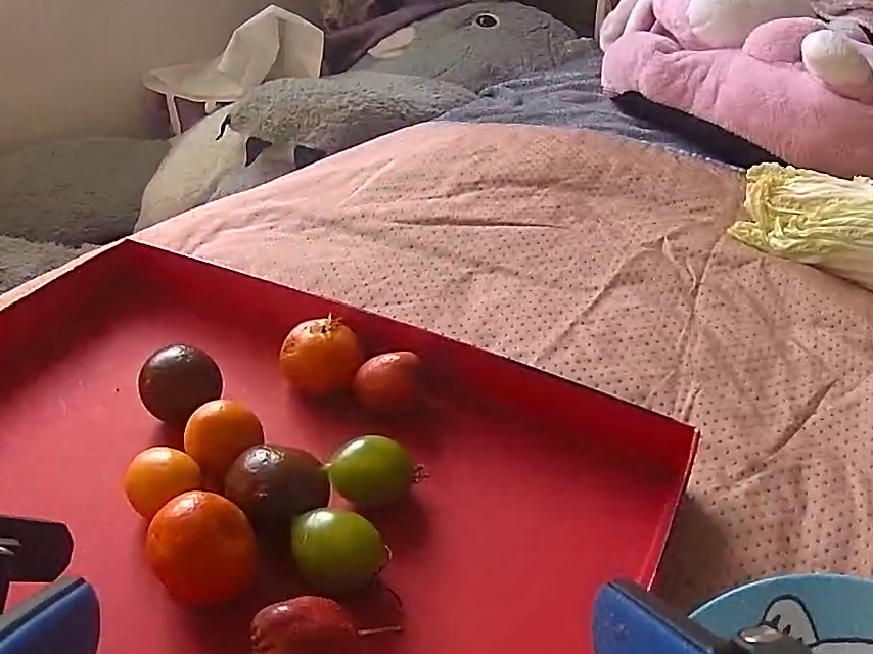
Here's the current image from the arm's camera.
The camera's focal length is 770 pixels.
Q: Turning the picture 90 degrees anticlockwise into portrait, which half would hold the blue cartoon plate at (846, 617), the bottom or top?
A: top
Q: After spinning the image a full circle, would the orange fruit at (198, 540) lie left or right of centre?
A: left
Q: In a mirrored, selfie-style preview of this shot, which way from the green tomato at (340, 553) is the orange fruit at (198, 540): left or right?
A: right
